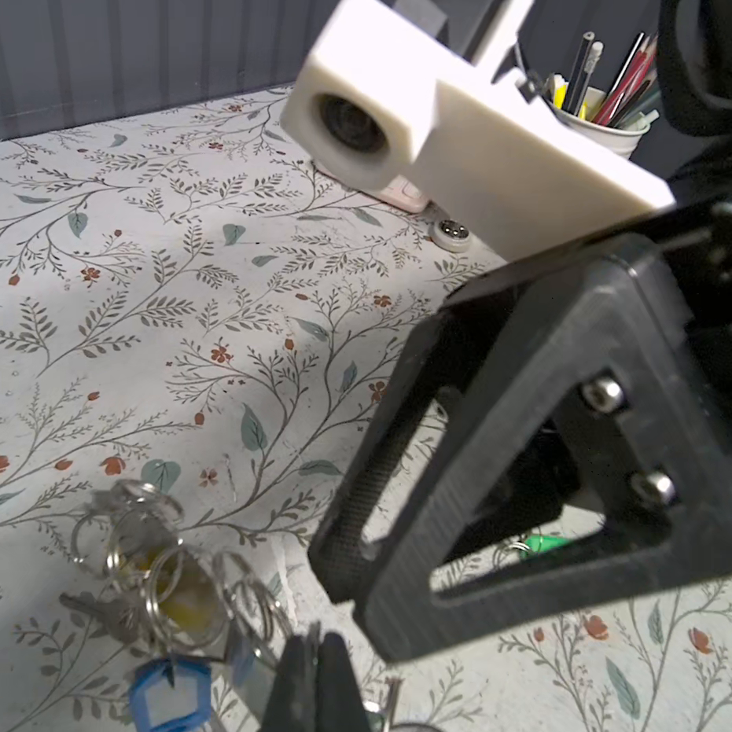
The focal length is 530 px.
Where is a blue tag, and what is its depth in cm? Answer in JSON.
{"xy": [167, 699], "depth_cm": 20.9}
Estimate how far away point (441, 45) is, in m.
0.12
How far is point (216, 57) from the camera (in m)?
0.62
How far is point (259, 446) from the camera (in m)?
0.30
